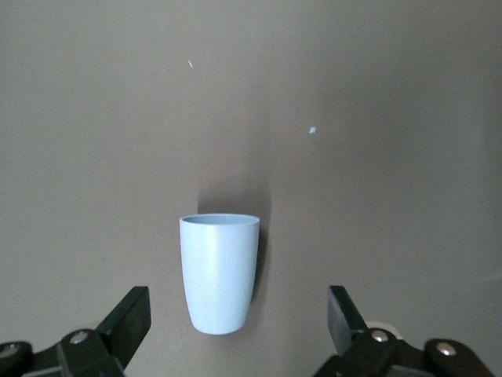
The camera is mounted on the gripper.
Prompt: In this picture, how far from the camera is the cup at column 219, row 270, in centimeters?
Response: 26.8

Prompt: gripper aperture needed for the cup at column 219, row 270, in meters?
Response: 0.068

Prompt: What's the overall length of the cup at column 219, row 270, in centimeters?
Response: 11.8

